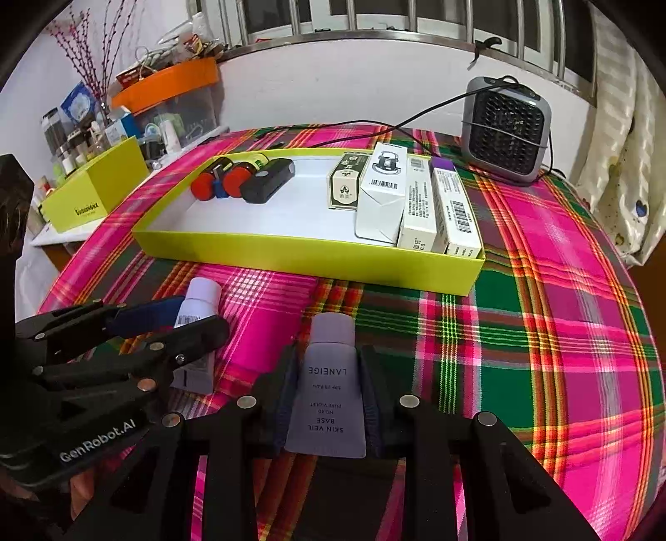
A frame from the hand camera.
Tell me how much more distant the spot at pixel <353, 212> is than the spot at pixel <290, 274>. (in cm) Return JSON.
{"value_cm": 3.6}
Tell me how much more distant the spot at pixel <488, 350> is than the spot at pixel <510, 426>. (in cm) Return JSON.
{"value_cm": 3.0}
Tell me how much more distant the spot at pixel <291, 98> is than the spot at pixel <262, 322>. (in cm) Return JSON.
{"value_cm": 37.9}
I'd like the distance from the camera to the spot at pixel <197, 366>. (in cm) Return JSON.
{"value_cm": 12.5}
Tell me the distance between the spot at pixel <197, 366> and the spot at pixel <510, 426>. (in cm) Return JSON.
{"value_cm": 17.5}
